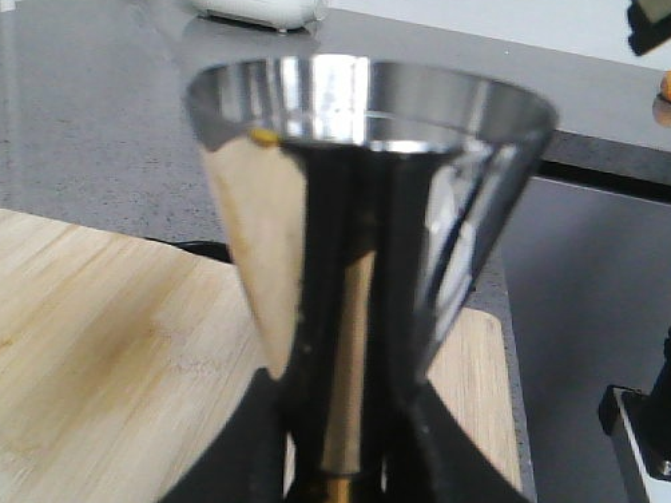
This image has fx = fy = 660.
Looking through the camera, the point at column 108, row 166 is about 48 cm away.
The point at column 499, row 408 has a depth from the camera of 28 cm.
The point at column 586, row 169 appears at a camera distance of 78 cm.
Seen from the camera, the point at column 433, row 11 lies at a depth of 127 cm.
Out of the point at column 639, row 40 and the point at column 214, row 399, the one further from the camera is the point at column 214, row 399.
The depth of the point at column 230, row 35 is 92 cm.
